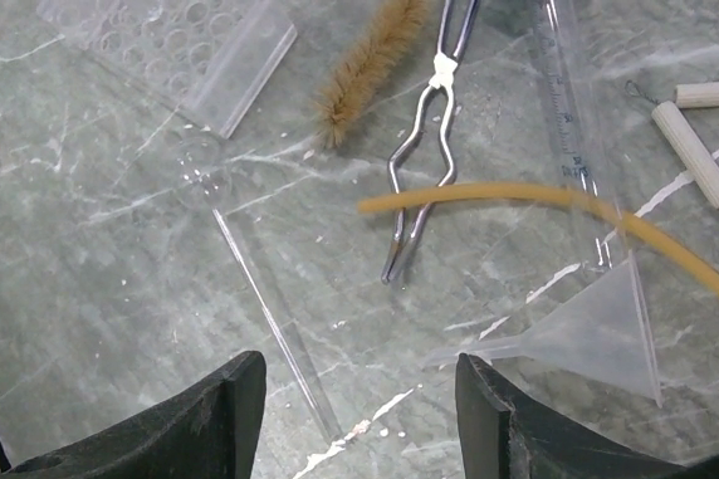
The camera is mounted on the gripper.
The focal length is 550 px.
To keep a tool well away from the amber tubing near (524, 191), on which side of the brown brush near (376, 53) should it wait, left or right in the image?
Left
To find the brown brush near (376, 53) in the image after spotting the amber tubing near (524, 191), should I look left or right?
Left
